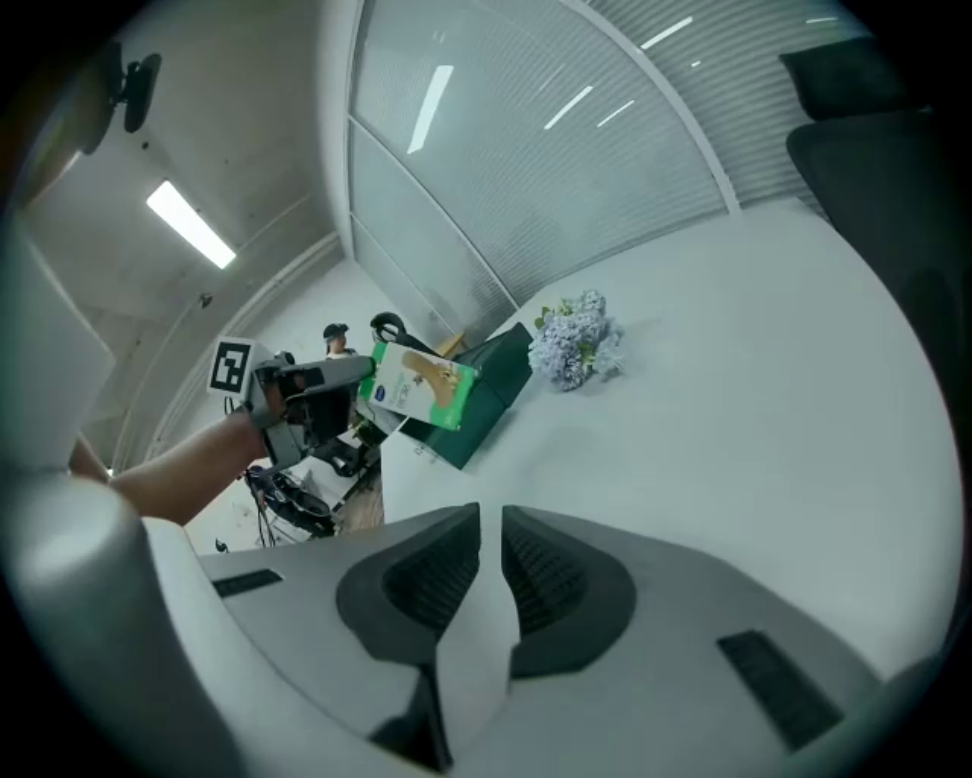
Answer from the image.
1. Before the grasp: does the green-and-white cardboard bandage box fit within a 2.9 centimetres grip aperture? Write 1 for yes and 0 for no.
0
